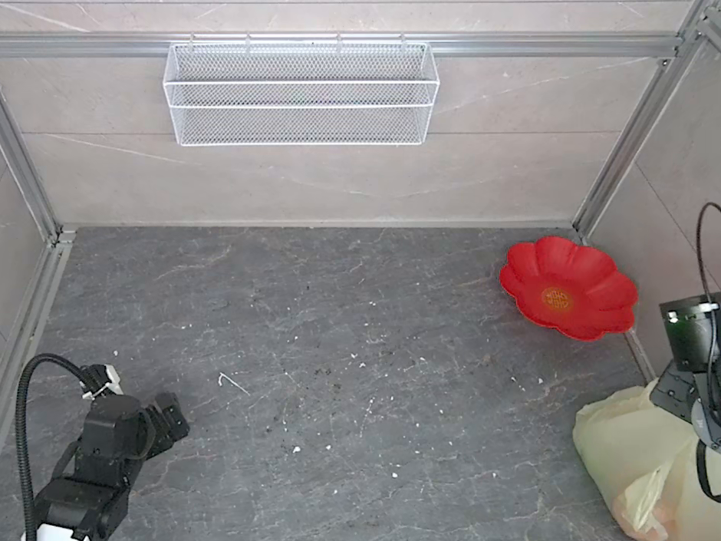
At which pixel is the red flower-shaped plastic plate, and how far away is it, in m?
(574, 289), 1.124 m
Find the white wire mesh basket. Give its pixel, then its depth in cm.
(386, 100), 89.8 cm
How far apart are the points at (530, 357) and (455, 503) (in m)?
0.32
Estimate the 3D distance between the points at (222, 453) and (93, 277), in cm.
47.3
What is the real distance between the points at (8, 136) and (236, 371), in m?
0.61
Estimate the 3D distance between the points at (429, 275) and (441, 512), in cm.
47.1
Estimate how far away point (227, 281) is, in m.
1.14
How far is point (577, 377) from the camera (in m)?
1.00
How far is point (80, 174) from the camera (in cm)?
116.7
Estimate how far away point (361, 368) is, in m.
1.01
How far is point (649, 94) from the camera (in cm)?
100.5
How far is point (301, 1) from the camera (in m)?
0.89
